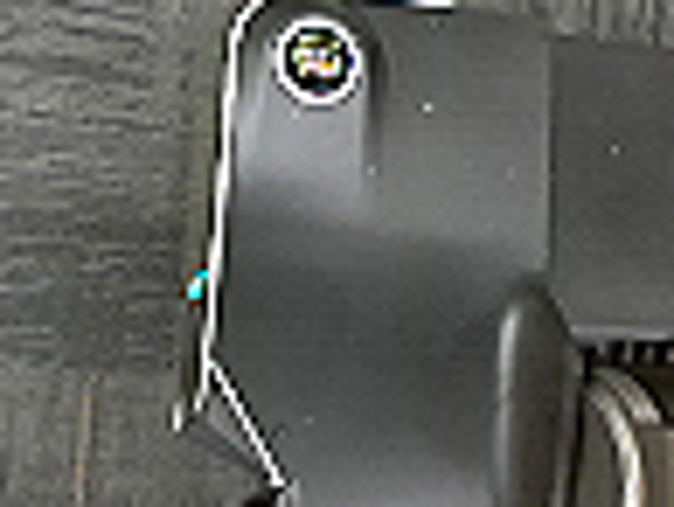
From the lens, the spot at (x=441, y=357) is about 41.4cm away.
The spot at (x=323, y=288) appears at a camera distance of 40.2cm.
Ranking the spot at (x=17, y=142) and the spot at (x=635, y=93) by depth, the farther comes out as the spot at (x=17, y=142).
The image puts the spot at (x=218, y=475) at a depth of 69.1cm.
